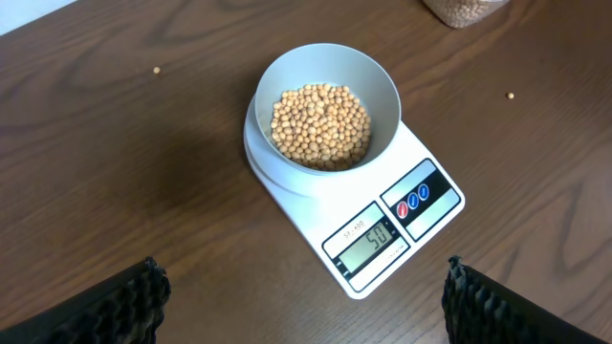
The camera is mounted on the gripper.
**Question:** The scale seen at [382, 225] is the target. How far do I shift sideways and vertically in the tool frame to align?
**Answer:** Go 7.0 cm to the right and 10.0 cm down.

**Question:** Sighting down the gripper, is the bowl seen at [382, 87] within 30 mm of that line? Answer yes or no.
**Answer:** no

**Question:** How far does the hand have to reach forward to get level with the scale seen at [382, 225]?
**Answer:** 16.9 cm from the fingertips.

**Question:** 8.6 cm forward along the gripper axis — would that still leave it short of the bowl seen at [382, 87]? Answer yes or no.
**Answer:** yes

